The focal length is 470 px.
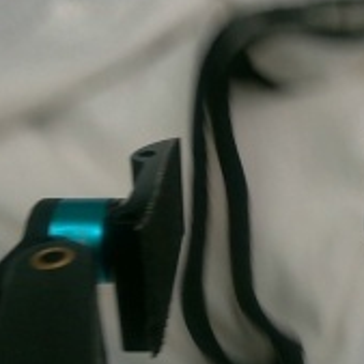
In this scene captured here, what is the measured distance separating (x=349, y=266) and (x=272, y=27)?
0.113 metres

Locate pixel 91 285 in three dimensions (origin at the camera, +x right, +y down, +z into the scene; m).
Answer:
(-0.012, 0.014, 0.066)

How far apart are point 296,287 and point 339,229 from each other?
2.6 cm

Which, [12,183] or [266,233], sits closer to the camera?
[266,233]

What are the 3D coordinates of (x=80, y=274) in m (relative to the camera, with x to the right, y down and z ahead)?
(-0.014, 0.013, 0.068)

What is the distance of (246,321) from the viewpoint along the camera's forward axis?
0.461 ft

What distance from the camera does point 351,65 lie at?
19.2 centimetres

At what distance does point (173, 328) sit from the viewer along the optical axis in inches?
5.61

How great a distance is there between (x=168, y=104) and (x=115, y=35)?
0.053 meters

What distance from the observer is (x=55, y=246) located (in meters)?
0.075

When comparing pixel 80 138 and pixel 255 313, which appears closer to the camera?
pixel 255 313

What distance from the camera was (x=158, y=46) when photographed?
0.699 ft

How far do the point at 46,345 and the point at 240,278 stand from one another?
9.9 centimetres

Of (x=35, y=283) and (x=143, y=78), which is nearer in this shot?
(x=35, y=283)

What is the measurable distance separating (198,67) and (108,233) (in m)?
0.136

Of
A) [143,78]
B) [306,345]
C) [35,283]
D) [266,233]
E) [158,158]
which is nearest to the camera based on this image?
[35,283]

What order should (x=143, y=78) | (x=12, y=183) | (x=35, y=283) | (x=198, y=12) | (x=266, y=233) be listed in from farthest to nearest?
(x=198, y=12) > (x=143, y=78) > (x=12, y=183) > (x=266, y=233) > (x=35, y=283)

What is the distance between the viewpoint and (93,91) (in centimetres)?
20.3

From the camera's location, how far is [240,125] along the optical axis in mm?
181

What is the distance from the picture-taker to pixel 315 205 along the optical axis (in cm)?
16.0

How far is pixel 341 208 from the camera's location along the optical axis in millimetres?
158

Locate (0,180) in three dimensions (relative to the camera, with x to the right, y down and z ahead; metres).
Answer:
(-0.067, -0.001, 0.183)

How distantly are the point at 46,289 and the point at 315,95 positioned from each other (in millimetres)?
148
